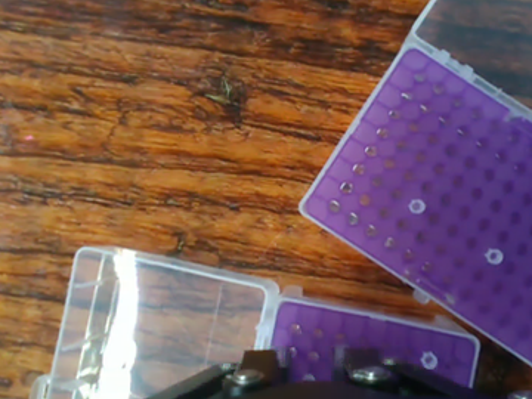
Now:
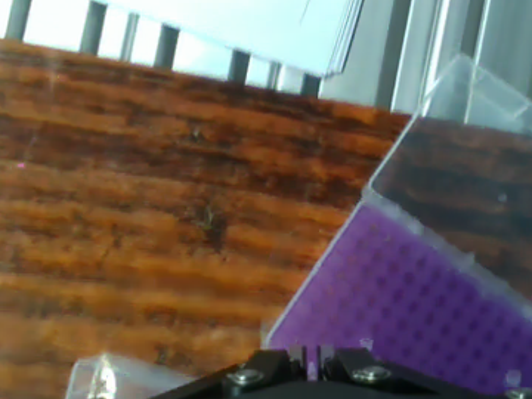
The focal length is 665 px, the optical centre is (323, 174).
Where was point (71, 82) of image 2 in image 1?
out of view
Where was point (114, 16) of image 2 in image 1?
out of view
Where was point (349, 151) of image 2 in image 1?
[383, 10]
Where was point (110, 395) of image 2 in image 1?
[121, 289]
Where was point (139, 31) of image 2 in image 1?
out of view
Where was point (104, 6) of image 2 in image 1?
out of view
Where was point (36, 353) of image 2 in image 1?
[36, 246]
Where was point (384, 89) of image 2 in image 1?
out of view
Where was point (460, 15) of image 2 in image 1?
out of view
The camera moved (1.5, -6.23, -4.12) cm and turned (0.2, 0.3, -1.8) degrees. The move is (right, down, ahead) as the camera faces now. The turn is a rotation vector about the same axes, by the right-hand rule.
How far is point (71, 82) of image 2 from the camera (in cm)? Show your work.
In image 1: out of view, so can't triangulate
Depth by eye ≈ 34.9 cm
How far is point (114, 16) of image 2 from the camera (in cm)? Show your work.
In image 1: out of view, so can't triangulate
Depth by eye ≈ 35.1 cm
